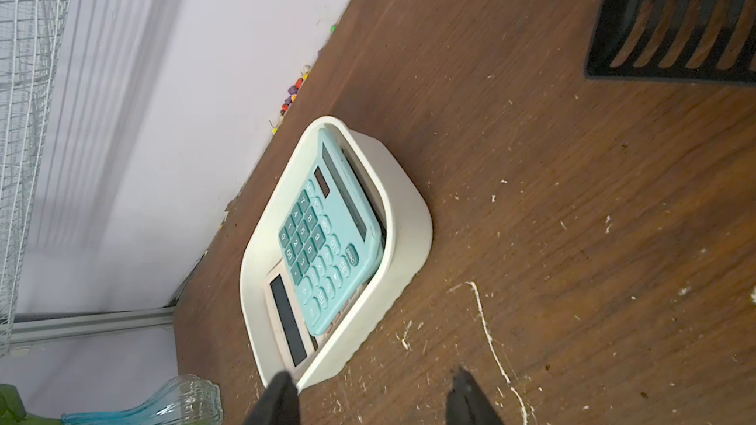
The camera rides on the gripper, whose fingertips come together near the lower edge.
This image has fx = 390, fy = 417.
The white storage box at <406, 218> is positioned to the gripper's right.
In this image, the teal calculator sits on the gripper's left.
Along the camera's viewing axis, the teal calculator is 34.4cm out.
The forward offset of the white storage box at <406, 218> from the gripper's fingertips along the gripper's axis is 19.2cm.
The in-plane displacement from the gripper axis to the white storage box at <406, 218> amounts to 2.7cm to the right and 7.5cm down.
